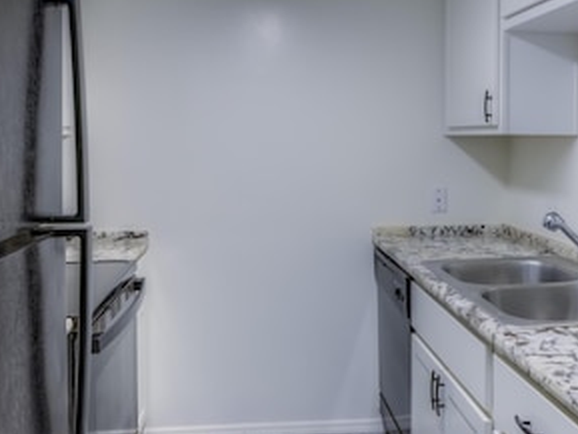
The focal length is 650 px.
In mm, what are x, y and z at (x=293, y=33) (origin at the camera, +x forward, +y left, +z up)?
(3143, -25, 905)

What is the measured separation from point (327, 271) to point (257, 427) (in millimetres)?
827

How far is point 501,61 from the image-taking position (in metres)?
2.46

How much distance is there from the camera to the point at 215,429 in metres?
3.33

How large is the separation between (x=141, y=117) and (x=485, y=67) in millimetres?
1618

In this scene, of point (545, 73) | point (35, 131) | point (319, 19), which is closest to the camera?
point (35, 131)

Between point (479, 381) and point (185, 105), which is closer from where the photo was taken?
point (479, 381)

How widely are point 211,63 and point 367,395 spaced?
1812 mm

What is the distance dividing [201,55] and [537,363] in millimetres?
2297

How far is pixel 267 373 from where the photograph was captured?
10.9 ft

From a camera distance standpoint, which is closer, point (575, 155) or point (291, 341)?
point (575, 155)

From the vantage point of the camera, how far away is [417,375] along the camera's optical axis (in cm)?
248

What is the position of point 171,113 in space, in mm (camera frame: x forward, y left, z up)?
(3168, 551, 504)

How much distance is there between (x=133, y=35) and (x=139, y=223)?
35.0 inches

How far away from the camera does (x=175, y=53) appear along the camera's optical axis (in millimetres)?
3139

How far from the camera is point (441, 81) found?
3.19 m

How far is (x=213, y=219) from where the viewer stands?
10.6 ft

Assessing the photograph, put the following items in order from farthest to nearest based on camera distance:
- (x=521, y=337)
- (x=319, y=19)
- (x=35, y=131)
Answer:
(x=319, y=19) > (x=521, y=337) > (x=35, y=131)

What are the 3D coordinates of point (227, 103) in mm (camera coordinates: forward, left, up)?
(3173, 290, 558)

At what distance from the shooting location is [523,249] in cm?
282

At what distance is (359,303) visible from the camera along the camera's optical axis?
10.8 feet

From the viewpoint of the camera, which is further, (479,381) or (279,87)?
(279,87)

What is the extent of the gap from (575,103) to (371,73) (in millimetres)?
1049
